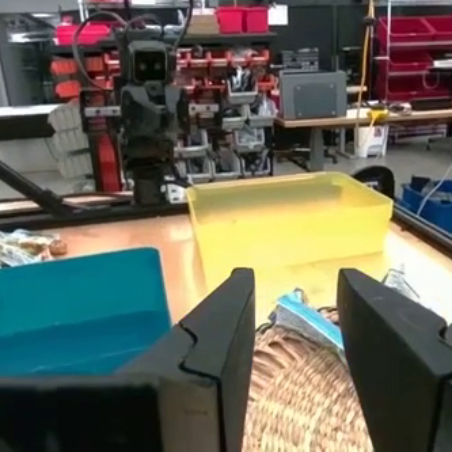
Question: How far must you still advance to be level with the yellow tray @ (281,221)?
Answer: 39.1 cm

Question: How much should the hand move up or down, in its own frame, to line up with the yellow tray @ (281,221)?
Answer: 14.0 cm down

